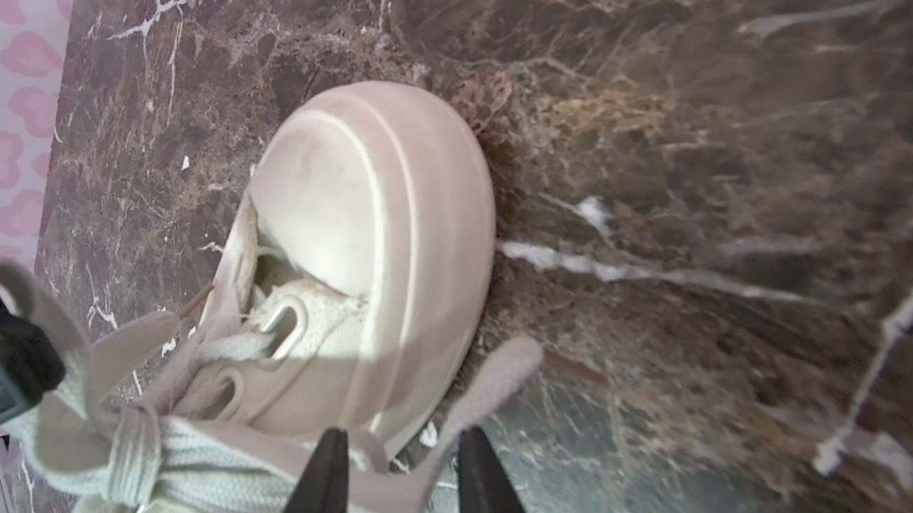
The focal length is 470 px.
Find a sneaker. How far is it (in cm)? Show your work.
Location: (331, 337)
Opposite edges: (27, 446), (491, 260)
Apparent size = sqrt((491 - 27)^2 + (446 - 260)^2) = 500 px
True size: about 13.0 cm
Depth = focal length * true size / apparent size = 470 * 13.0 / 500 = 12.2 cm
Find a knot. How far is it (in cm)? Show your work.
Location: (135, 445)
Opposite edges: (110, 450), (162, 460)
Apparent size = sqrt((162 - 110)^2 + (460 - 450)^2) = 53 px
True size: about 1.4 cm
Depth = focal length * true size / apparent size = 470 * 1.4 / 53 = 12.4 cm
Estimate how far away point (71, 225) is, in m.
0.474
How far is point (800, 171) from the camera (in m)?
0.102
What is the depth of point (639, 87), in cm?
12.6
